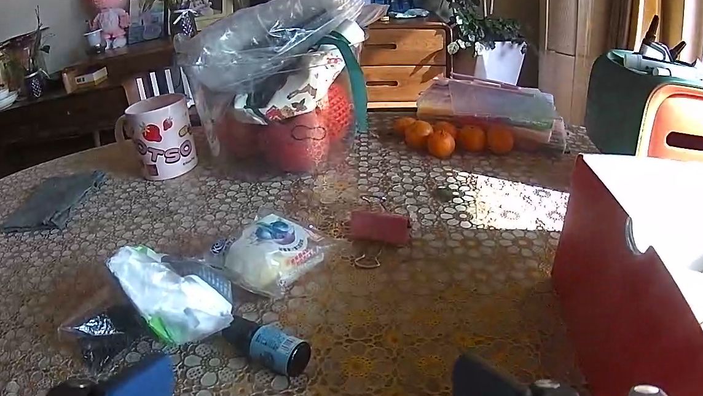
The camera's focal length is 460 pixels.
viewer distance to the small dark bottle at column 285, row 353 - 272 mm.
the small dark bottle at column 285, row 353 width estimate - 24 mm.
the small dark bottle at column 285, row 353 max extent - 58 mm.
